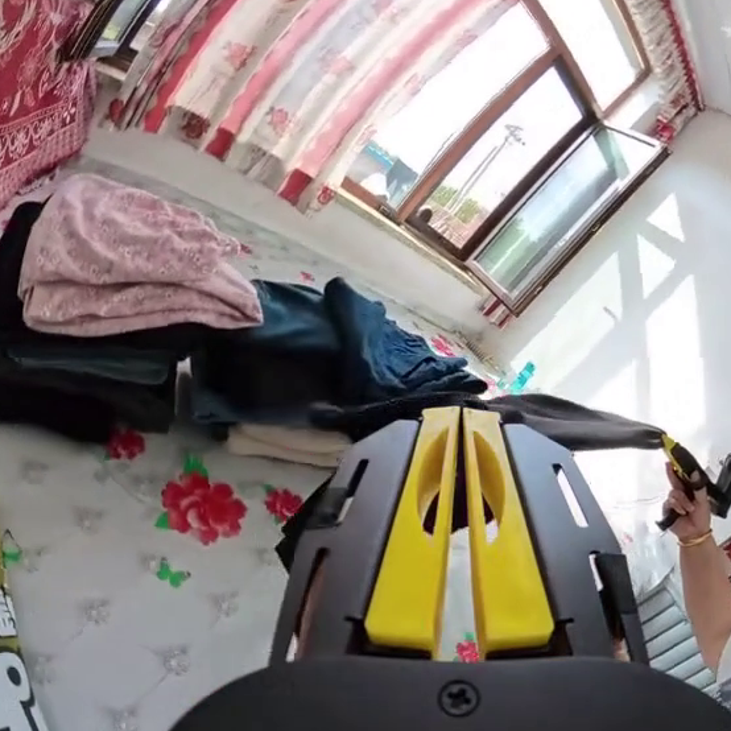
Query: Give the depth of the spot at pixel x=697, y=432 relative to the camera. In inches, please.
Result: about 54.6 in
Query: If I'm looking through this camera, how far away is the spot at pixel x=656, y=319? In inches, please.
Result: about 67.0 in
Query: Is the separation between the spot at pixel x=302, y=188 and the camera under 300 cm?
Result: yes
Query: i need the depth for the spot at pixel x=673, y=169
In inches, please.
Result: about 68.1 in
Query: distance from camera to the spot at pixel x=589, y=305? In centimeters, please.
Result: about 204.1 cm
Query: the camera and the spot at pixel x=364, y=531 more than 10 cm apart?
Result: no
